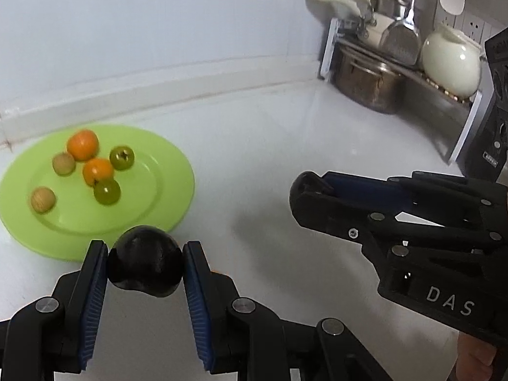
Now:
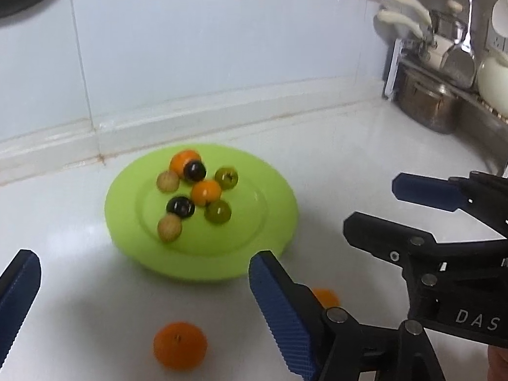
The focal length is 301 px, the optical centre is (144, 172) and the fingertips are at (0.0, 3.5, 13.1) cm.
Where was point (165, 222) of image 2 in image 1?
[36, 193]
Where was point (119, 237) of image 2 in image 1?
[9, 221]
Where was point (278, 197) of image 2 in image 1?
[177, 177]
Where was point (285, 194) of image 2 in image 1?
[184, 174]
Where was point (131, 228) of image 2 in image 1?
[21, 210]
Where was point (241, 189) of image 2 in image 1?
[139, 169]
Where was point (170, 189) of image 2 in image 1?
[63, 170]
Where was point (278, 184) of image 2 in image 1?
[179, 164]
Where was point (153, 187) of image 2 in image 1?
[49, 170]
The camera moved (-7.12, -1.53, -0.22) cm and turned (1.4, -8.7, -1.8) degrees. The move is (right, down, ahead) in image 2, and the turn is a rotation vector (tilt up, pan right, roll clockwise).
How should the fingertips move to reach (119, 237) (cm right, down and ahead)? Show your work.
Match in image 1: (9, 221)
Lens distortion: too large to triangulate
Depth by eye ≈ 29.8 cm
Right of the camera ≈ -2.5 cm
Down from the camera ≈ 6.6 cm
Offset = (right, down, depth) - fingertips = (-2.5, 6.6, 29.8) - (0.0, 3.5, 13.1) = (-2.5, 3.1, 16.7) cm
Between the fingers? no
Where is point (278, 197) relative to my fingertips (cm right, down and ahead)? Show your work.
Match in image 1: (177, 177)
Lens distortion: too large to triangulate
Depth by eye ≈ 32.6 cm
Right of the camera ≈ 15.7 cm
Down from the camera ≈ 2.9 cm
Offset = (right, down, depth) - fingertips = (15.7, 2.9, 32.6) - (0.0, 3.5, 13.1) = (15.7, -0.6, 19.5) cm
Between the fingers? no
